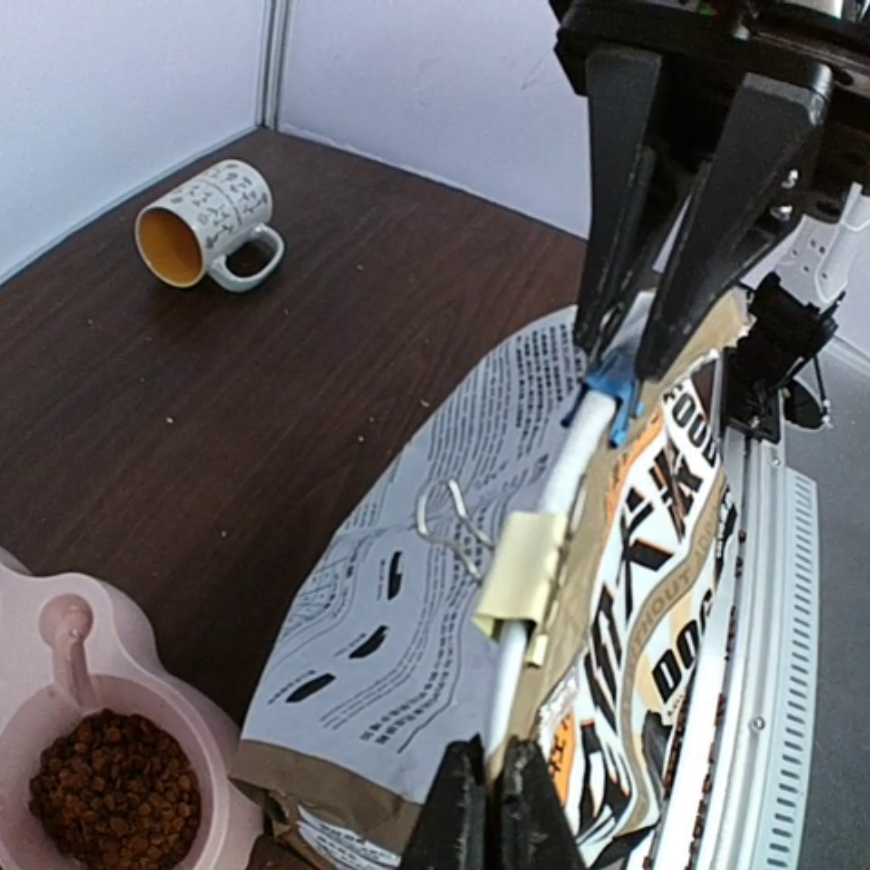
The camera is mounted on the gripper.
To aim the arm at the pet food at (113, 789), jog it seven inches left and seven inches down.
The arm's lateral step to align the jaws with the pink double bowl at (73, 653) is nine inches left.
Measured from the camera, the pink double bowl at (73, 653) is ten inches away.
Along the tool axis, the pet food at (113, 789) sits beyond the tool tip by three inches.
